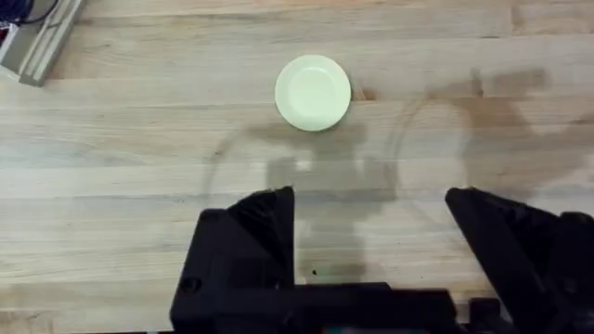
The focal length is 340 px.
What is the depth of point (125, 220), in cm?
53.9
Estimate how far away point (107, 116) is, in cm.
53.0
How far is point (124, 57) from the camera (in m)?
0.524
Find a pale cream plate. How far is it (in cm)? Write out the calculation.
Location: (312, 91)
Opposite edges: (312, 55), (312, 131)
Size in pixels = 131 - 55 = 76 px
True size ~ 11.6 cm
Distance = focal length * true size / size in pixels = 340 * 11.6 / 76 = 51.9 cm
